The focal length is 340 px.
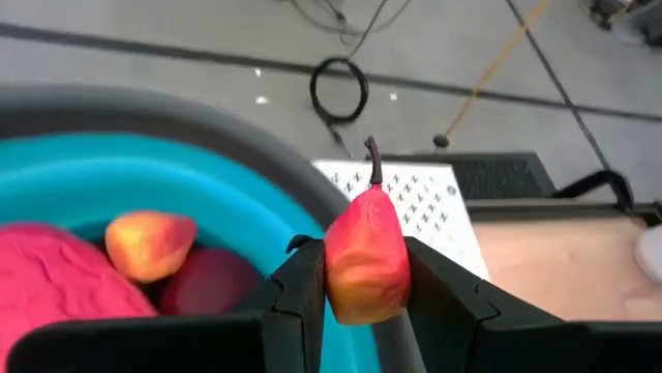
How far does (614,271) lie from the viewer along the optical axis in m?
0.47

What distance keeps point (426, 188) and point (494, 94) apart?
7.270 feet

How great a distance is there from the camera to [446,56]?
218.2 centimetres

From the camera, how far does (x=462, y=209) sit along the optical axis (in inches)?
10.03

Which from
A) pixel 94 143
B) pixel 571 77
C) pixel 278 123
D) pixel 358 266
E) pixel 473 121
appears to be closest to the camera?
pixel 358 266

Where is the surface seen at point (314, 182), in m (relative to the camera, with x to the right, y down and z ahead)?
(-0.007, -0.003, 0.132)

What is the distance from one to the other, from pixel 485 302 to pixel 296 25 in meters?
2.02

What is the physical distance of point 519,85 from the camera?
2308 mm

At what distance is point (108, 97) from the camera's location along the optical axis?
119mm

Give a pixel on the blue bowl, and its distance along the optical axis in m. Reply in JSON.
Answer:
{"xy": [123, 176], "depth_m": 0.136}

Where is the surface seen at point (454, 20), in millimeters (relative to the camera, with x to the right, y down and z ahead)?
(888, -1243, 2439)

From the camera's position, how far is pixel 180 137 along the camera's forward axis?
13.1cm

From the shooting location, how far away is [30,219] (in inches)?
5.02

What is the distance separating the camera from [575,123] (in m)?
2.30

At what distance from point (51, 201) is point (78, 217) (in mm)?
11

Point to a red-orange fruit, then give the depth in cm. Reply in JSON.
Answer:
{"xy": [364, 254], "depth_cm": 9.1}

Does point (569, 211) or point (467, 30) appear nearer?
point (569, 211)

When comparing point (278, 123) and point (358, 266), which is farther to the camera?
point (278, 123)

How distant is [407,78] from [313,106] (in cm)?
66.5
